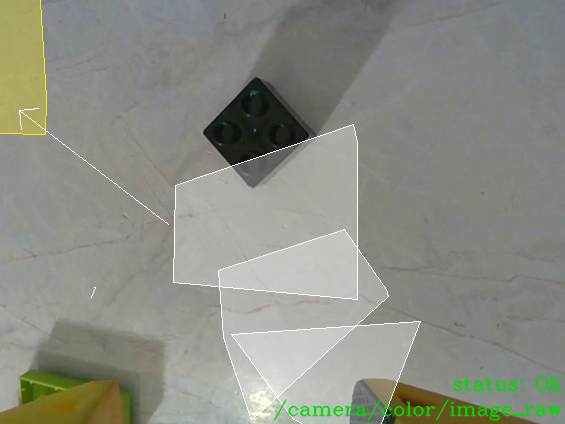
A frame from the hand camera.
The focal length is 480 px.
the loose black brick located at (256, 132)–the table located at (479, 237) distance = 10 cm
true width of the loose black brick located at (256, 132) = 3 cm
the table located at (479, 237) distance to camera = 19 cm
